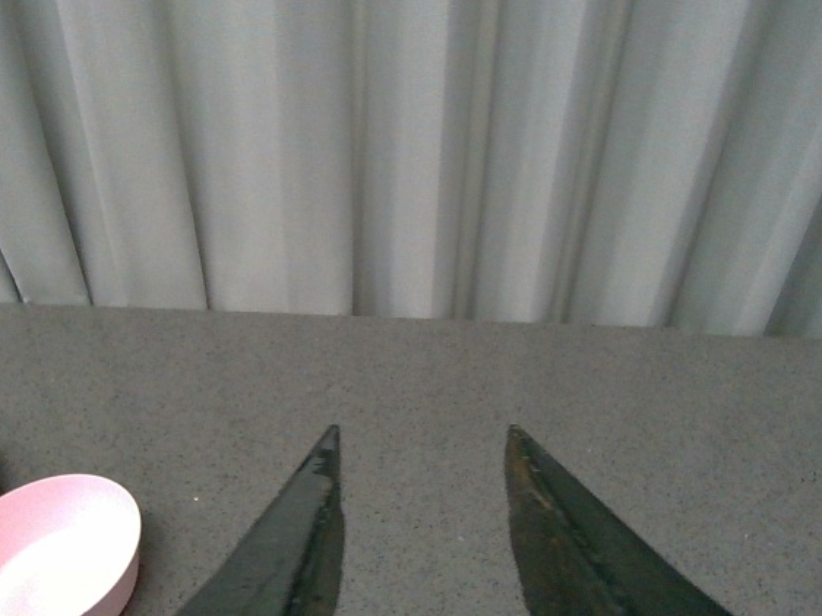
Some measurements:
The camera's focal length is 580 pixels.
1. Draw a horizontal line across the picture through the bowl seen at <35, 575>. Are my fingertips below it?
No.
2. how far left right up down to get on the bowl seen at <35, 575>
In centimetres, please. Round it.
Left by 23 cm, down by 28 cm.
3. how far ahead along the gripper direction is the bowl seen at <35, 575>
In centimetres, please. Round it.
17 cm.
